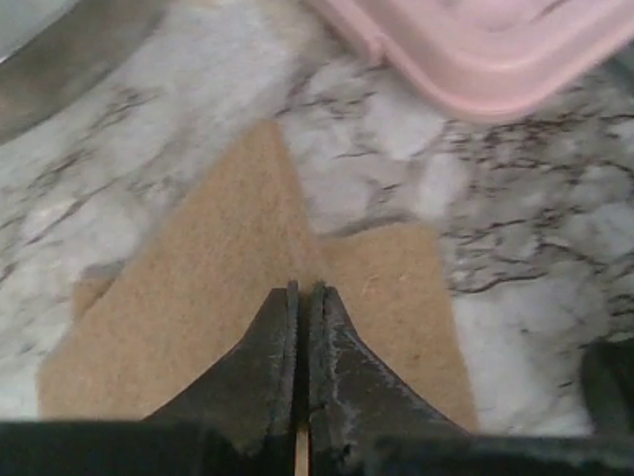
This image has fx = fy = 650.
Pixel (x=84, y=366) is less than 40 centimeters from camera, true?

Yes

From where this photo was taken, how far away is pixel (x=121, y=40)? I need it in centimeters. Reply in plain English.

From the viewpoint of this photo, pixel (x=121, y=40) is 27.4 centimeters away.

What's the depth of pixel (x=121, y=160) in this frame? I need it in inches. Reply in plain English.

The depth of pixel (x=121, y=160) is 11.5 inches.

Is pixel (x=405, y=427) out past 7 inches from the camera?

No

